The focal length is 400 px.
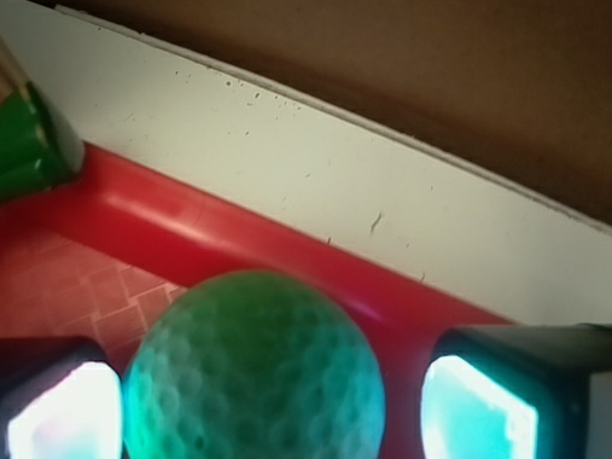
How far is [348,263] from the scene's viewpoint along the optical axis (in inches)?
3.25

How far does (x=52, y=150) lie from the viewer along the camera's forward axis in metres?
0.06

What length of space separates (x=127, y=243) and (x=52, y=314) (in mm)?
24

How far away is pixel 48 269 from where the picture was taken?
0.08 meters

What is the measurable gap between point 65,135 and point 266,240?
0.136ft

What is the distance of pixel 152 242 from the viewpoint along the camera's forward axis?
80 mm

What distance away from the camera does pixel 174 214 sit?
0.249 ft

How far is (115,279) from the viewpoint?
0.09 meters

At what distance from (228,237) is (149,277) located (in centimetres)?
2.4

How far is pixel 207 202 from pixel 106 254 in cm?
2.9

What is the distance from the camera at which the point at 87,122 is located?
93 millimetres

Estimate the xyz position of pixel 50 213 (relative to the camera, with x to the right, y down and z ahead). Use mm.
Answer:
(-55, -3, 80)

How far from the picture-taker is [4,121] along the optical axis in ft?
0.20

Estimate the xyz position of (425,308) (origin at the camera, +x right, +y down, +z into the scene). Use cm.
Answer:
(2.4, 1.6, 8.4)

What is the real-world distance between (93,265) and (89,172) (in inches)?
0.92

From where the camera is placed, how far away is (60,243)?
0.08m

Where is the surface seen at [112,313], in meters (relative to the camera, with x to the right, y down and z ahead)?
(-0.043, 0.019, 0.084)
